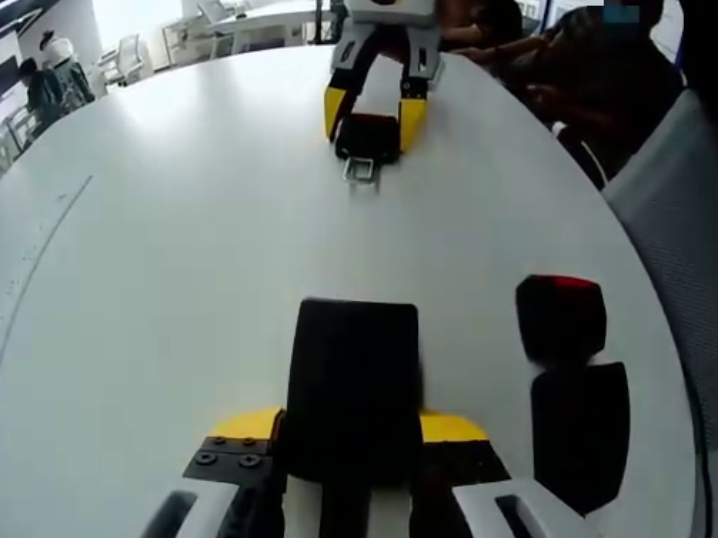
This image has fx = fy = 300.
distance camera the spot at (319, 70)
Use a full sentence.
The camera is separated from the spot at (319, 70) by 14.7 inches.
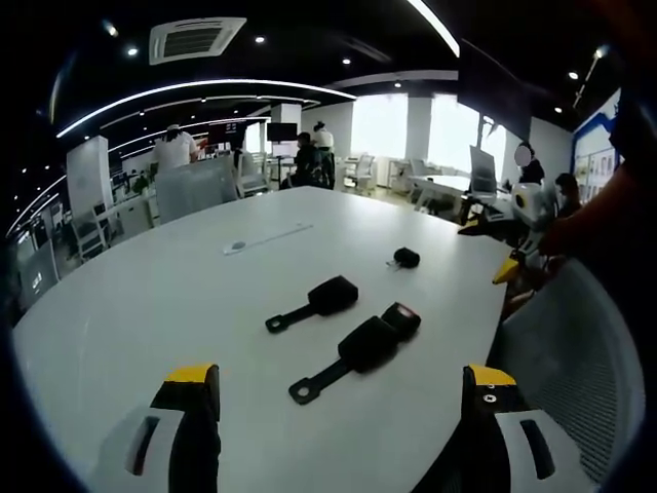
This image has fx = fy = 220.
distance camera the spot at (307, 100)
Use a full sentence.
The camera is separated from the spot at (307, 100) by 186.7 inches.
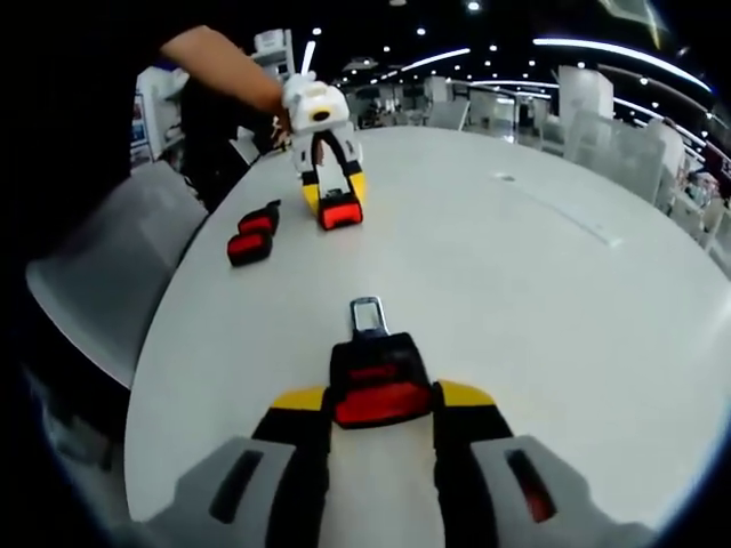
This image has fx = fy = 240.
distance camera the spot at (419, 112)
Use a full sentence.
The camera is separated from the spot at (419, 112) by 193.1 inches.
